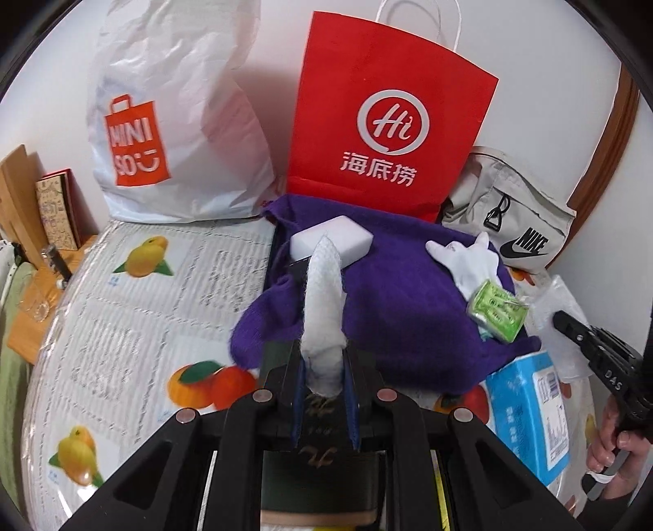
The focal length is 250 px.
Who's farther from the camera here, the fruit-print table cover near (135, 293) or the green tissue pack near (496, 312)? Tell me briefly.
It's the green tissue pack.
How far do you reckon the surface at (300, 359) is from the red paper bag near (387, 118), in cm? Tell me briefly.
27.0 centimeters or so.
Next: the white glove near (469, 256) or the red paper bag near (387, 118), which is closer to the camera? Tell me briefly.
The red paper bag is the nearer one.
